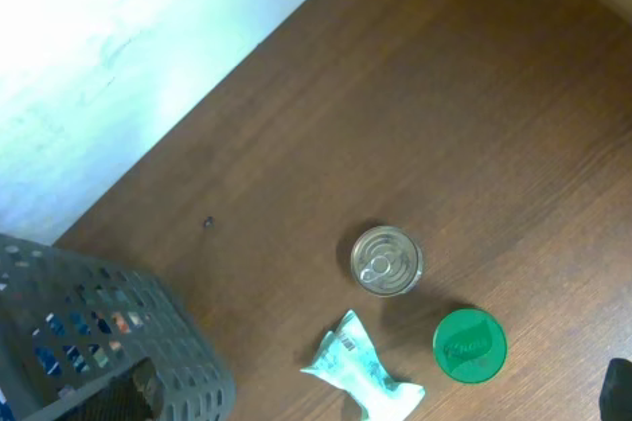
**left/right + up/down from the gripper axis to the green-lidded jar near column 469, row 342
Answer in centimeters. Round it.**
right by 8; down by 19

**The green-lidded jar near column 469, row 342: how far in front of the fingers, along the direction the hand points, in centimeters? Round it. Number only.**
24

